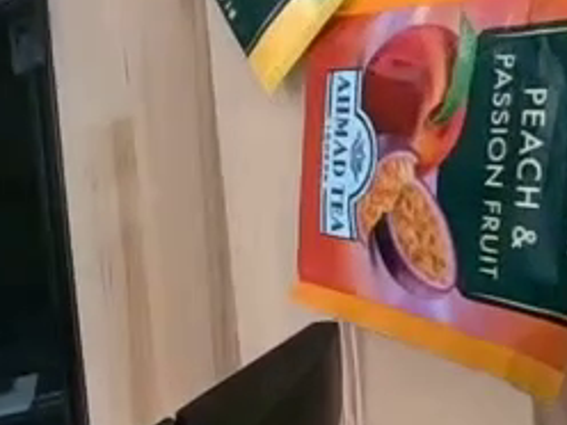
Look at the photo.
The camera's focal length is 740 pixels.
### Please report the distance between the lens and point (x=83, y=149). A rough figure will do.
about 0.25m

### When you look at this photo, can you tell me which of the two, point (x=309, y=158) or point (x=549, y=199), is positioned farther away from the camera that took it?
point (x=309, y=158)

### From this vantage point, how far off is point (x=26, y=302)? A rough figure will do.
about 0.29m

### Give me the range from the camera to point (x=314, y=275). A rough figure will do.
about 0.15m

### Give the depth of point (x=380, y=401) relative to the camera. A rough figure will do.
about 0.15m

